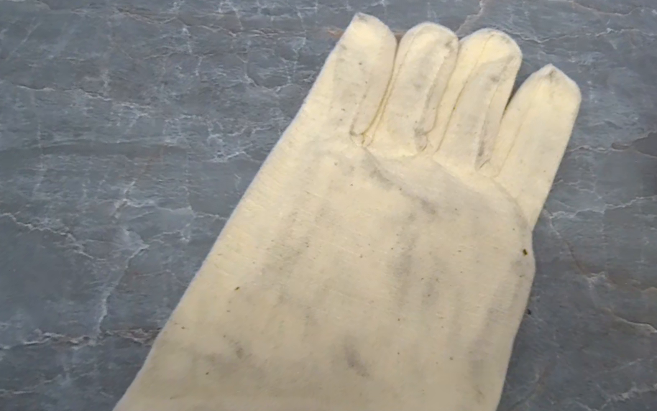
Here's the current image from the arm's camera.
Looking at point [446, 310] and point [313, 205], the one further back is point [313, 205].
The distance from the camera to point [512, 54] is 26.4 cm.
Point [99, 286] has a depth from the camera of 22.9 cm.
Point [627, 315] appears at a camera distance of 20.0 cm.
